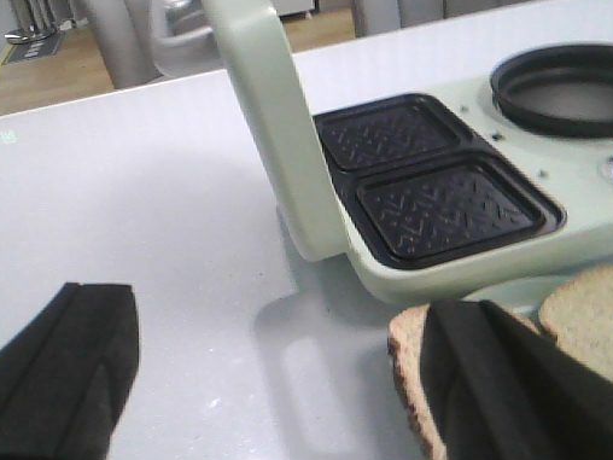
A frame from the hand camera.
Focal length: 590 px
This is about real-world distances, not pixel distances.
Point (x=567, y=41) and point (x=566, y=238) sit about 19.3 inches from each other.
In camera coordinates, point (x=448, y=198) has a depth of 17.9 inches.
Checking point (x=497, y=286) against point (x=30, y=314), the farther from the camera turns out to be point (x=30, y=314).
The distance from the camera to point (x=566, y=238) is 15.9 inches.
Between point (x=455, y=440) and point (x=462, y=82), the greater distance from the camera belongs to point (x=462, y=82).
The camera's distance to point (x=567, y=41) comes out to 31.0 inches.
